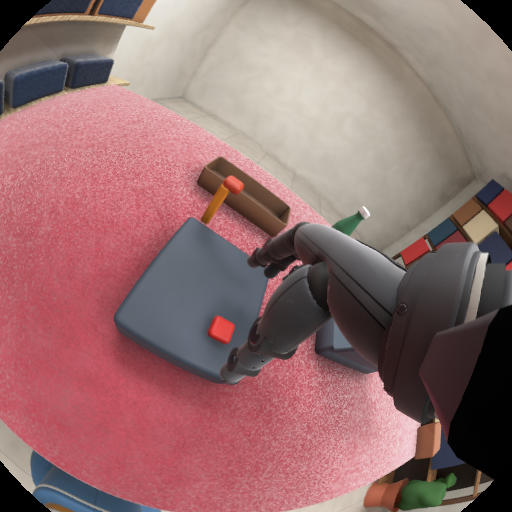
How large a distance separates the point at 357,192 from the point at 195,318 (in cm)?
367.0

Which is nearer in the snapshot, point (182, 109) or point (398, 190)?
point (182, 109)

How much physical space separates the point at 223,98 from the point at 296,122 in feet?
4.21

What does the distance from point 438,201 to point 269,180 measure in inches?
162.11

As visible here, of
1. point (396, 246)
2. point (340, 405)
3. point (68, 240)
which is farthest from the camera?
point (396, 246)

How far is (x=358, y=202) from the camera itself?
3.22 m

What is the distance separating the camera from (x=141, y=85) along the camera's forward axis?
1564mm

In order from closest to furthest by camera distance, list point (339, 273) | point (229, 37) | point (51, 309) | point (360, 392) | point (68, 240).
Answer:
point (339, 273) < point (51, 309) < point (68, 240) < point (360, 392) < point (229, 37)

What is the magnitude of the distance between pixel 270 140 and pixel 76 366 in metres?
3.47

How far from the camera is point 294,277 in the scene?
0.09m

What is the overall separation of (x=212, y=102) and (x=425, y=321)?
3.75 m

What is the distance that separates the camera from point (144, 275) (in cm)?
18.7

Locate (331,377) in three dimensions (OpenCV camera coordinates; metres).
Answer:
(0.154, 0.247, 0.329)

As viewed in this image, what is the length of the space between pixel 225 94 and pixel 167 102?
95.3 centimetres

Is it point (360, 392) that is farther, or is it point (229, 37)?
point (229, 37)

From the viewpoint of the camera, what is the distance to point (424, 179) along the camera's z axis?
2.46 m

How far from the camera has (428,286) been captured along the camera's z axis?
0.04 m

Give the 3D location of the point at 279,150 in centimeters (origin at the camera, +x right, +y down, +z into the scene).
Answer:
(39.6, -177.7, 298.7)

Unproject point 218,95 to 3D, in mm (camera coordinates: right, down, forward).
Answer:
(-625, -2675, 2489)

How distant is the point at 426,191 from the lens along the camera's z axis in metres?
2.58

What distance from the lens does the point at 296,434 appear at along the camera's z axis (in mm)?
223

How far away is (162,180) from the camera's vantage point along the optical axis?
13.76 inches

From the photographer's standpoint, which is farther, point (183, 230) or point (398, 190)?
point (398, 190)
